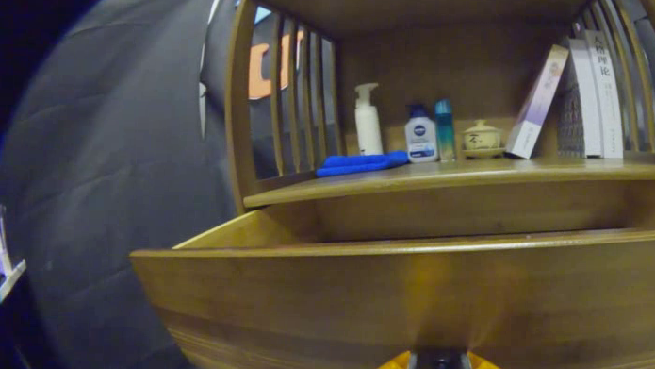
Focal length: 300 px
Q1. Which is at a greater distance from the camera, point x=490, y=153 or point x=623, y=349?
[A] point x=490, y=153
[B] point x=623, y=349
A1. A

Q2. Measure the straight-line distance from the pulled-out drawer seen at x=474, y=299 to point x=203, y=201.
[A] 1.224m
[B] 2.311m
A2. A

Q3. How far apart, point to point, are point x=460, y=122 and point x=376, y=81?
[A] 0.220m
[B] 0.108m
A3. A

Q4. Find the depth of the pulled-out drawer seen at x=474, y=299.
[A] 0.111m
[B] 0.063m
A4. A

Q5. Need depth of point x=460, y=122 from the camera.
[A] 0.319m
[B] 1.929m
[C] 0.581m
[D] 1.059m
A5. C

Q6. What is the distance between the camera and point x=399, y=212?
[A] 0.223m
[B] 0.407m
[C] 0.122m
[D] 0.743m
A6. B

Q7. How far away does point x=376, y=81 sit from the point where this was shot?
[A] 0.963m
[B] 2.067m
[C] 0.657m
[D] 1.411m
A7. C

